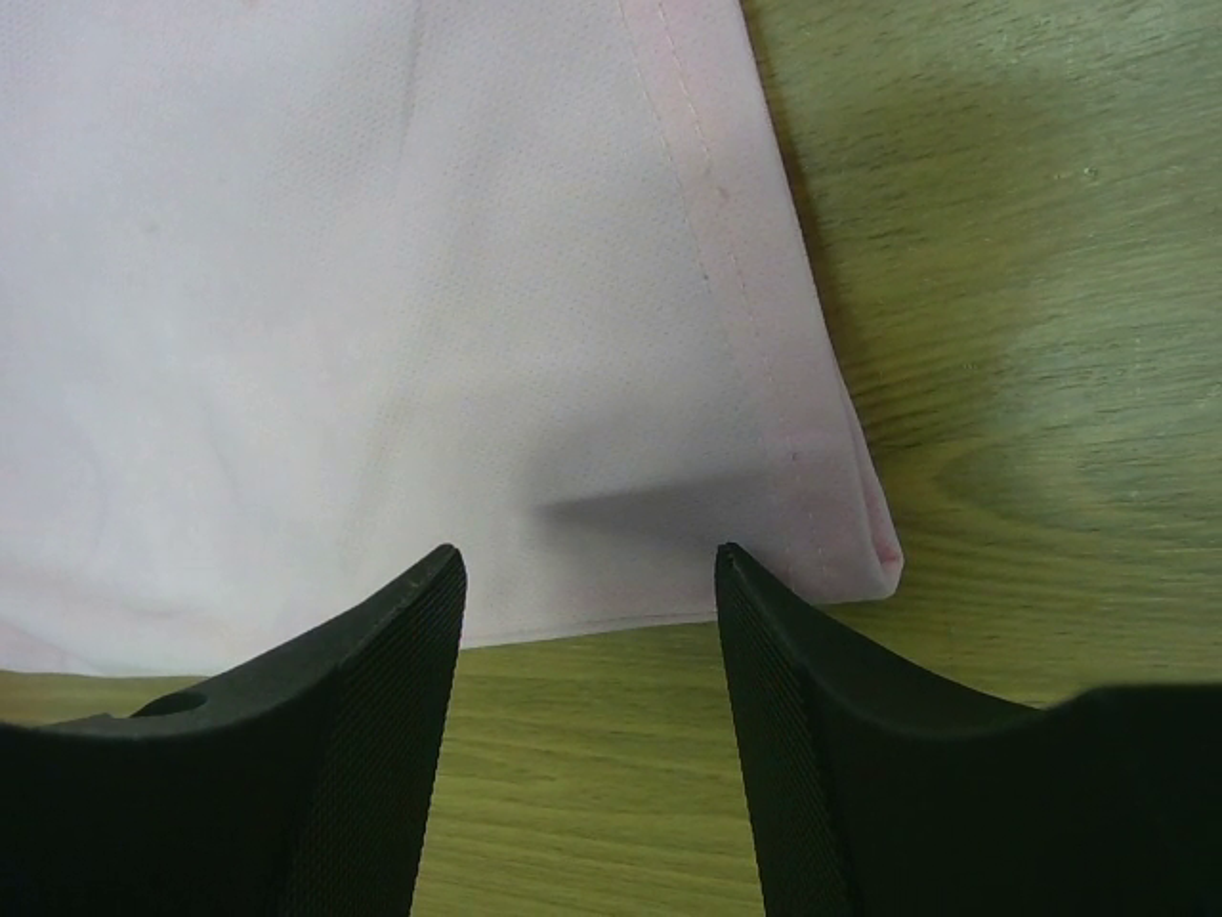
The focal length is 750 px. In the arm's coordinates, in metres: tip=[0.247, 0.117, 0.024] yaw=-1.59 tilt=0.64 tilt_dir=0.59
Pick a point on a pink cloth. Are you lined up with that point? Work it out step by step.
Pink cloth: at (375, 281)
Spot straight below the gripper: (608, 538)
Error right in the image ≈ -0.052 m
Error up in the image ≈ 0.051 m
Image right, in the arm's axes = (cos(yaw), sin(yaw)) = (cos(-1.59), sin(-1.59)) = (-0.019, -1.000)
Image up, in the arm's axes = (-sin(yaw), cos(yaw)) = (1.000, -0.019)
Move = error right · image right + error up · image up = -0.052 · (-0.019, -1.000) + 0.051 · (1.000, -0.019) = (0.052, 0.051) m
Target = tip + move = (0.247, 0.117) + (0.052, 0.051) = (0.299, 0.168) m
Distance to move = √(0.052² + 0.051²) = 0.073 m
Lined up (within 0.02 m)? 0.073 ≥ 0.02, so no
